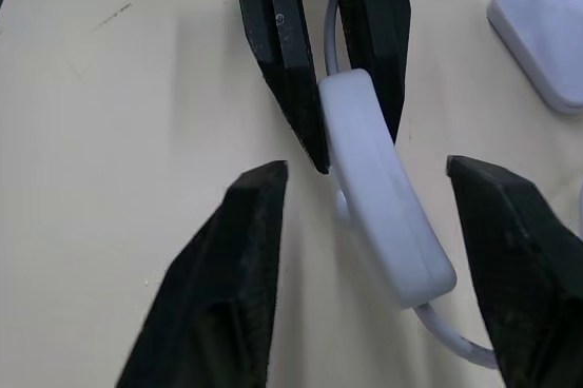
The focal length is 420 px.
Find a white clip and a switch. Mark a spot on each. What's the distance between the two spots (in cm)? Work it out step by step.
White clip: pixel (565, 40), depth ≈ 19.4 cm
Switch: pixel (381, 214), depth ≈ 8.6 cm
Offset across the image ≈ 11.8 cm
Depth offset = 19.4 − 8.6 = 10.8 cm
Total distance = √(offset across the image² + depth offset²) = √(11.8² + 10.8²) = 16.0 cm
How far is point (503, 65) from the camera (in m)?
0.20
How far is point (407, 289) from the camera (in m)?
0.08
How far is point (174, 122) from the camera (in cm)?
16.4
